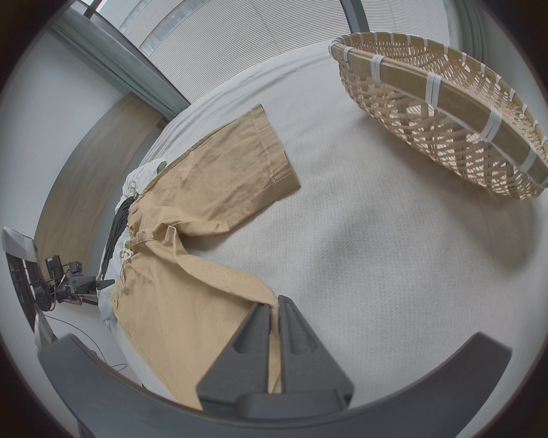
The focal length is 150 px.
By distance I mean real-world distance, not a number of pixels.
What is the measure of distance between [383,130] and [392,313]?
6.30 inches

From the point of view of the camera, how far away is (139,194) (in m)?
0.400

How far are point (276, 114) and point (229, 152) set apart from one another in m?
0.102

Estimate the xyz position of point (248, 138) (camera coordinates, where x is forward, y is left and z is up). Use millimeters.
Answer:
(212, 39, 127)

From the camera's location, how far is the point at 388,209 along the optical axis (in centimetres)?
9.0

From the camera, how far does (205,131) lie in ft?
1.102

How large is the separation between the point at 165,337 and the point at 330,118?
0.350 meters

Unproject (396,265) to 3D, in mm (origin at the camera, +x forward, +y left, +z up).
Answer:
(76, -79, -29)

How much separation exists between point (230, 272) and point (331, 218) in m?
0.092

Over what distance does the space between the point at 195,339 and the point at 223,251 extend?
0.101m

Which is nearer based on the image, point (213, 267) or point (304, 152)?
point (213, 267)

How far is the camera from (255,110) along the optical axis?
241mm

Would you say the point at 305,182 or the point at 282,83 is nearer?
the point at 305,182

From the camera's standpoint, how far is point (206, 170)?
24.1 centimetres

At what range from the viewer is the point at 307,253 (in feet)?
0.358

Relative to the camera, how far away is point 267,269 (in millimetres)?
121

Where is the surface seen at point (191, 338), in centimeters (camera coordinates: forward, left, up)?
(11.8, 8.7, -12.5)

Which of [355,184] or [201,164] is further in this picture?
[201,164]

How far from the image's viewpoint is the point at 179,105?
0.896 meters

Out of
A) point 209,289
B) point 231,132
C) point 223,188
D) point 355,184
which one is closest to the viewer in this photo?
point 355,184

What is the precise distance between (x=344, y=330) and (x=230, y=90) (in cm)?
72.3

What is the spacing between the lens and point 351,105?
152 millimetres

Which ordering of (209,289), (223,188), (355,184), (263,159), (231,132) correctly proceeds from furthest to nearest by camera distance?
(231,132) → (223,188) → (263,159) → (209,289) → (355,184)
